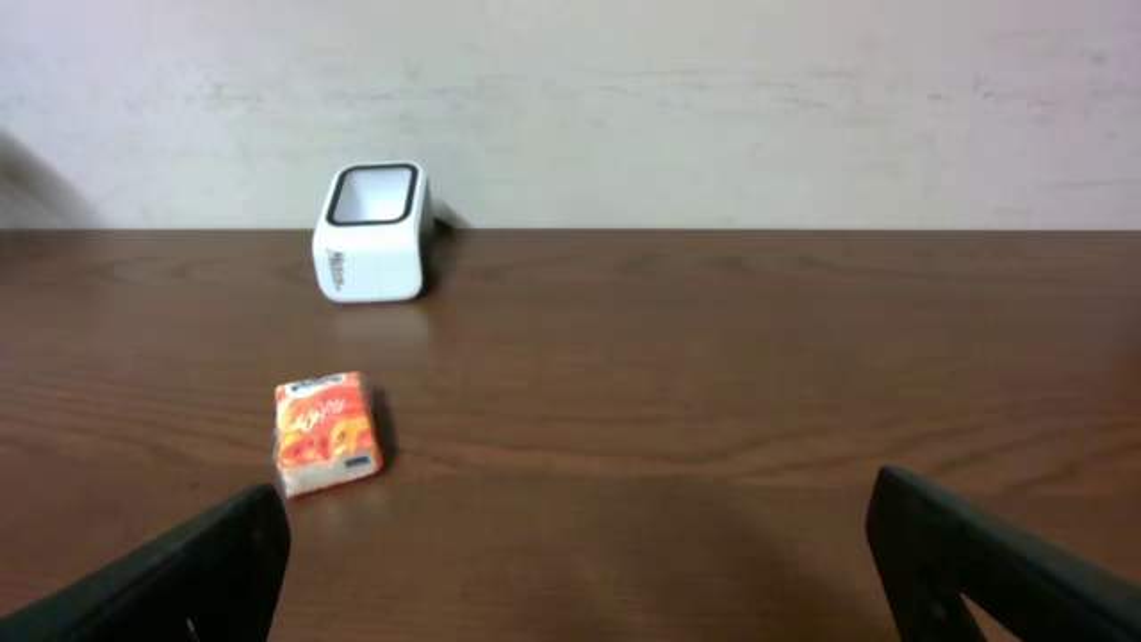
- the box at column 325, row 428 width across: 5.2 cm
